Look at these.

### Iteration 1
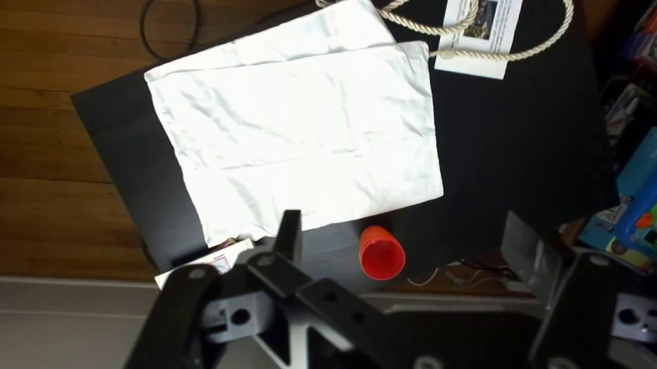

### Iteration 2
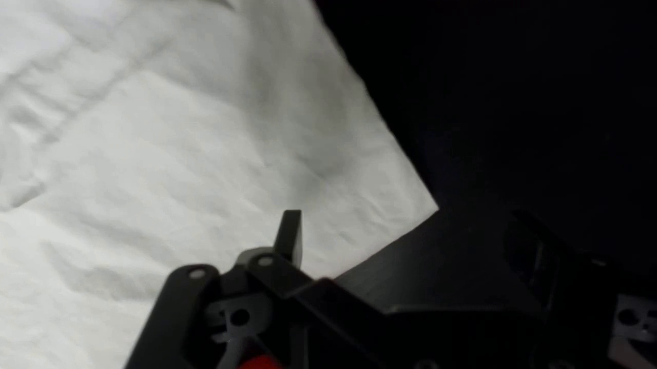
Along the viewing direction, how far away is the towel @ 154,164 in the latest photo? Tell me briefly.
The towel @ 154,164 in the latest photo sits about 172 mm away.
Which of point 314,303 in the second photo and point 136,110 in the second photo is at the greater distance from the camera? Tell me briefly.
Point 136,110 in the second photo, it's more distant.
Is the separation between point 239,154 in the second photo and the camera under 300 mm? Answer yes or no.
Yes.
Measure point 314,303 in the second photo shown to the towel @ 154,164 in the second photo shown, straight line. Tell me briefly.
Estimated: 119 mm.
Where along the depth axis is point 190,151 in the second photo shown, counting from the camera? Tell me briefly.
It's roughly 170 mm from the lens.
